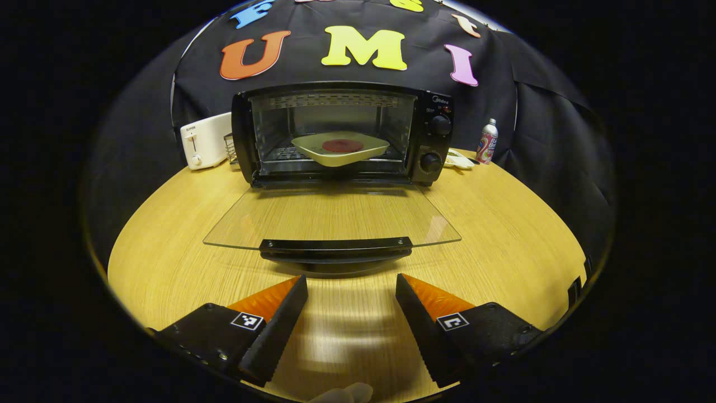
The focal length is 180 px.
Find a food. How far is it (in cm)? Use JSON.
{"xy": [342, 144], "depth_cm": 28.0}
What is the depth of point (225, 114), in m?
0.333
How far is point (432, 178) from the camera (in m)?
0.279
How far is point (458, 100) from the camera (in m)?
0.539
